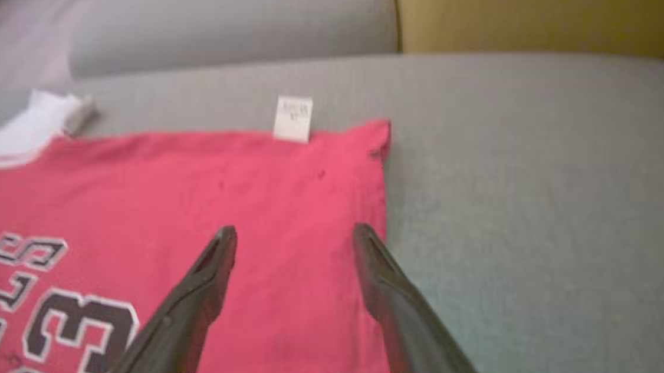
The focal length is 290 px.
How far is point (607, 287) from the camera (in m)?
0.142
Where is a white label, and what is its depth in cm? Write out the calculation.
Location: (293, 106)
Opposite edges: (290, 140), (295, 97)
Span in the image = √((295 − 290)² + (140 − 97)²) = 43 px
Actual span ≈ 3.3 cm
Depth = focal length × actual span ÷ span in the image = 290 × 3.3 ÷ 43 = 22.3 cm
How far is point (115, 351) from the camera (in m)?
0.163
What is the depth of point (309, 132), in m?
0.220
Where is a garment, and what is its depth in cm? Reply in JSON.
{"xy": [63, 233], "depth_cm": 20.8}
